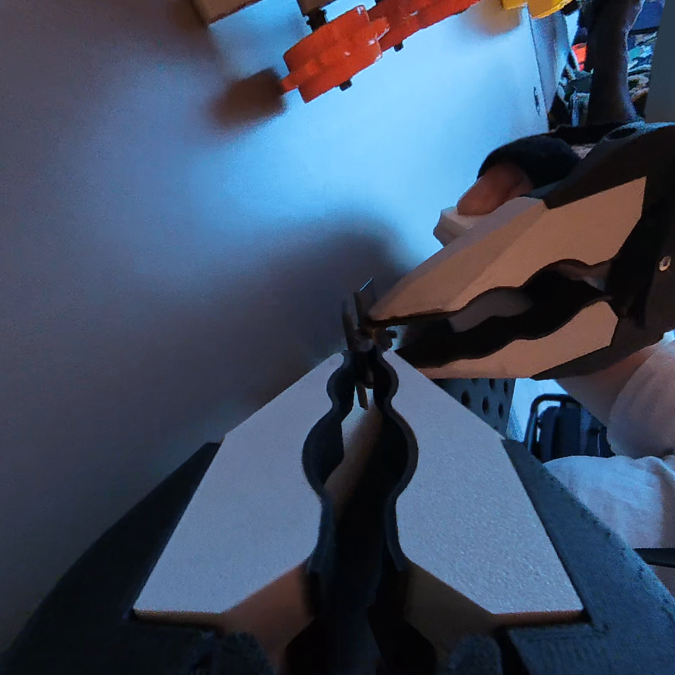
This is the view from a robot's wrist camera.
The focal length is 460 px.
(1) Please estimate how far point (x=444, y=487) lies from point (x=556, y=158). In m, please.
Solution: 0.135 metres
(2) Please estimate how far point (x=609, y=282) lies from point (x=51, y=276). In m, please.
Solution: 0.190 metres
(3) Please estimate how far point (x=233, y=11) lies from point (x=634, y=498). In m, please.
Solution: 0.344 metres
